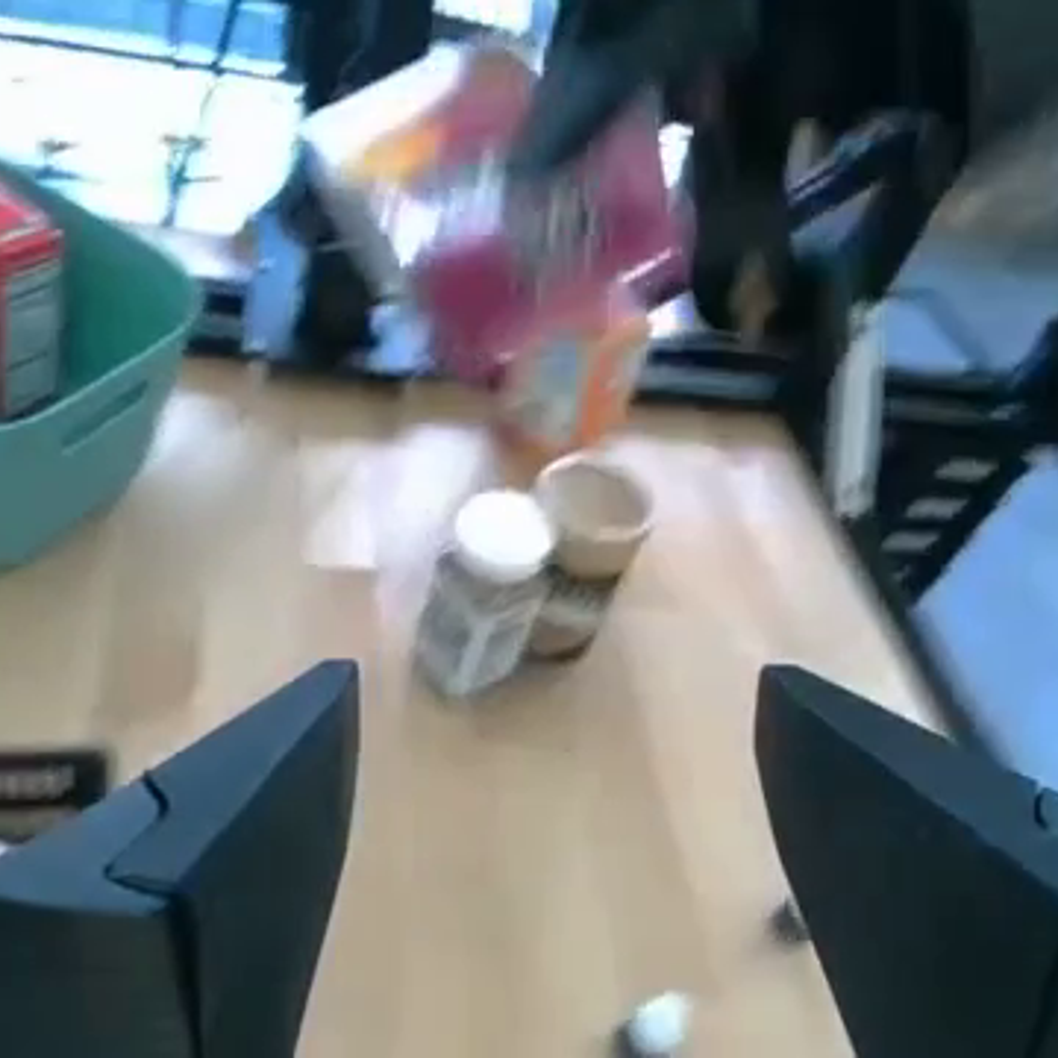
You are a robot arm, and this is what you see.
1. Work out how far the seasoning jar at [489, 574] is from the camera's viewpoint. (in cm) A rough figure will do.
43
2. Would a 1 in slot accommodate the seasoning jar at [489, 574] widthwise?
No.
